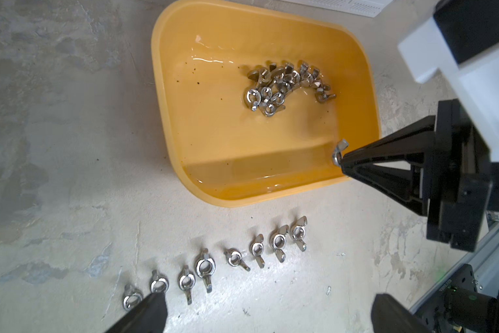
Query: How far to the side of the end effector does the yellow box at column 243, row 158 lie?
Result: Left by 0.032 m
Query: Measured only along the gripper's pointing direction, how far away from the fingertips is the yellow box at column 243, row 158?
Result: 0.173 m
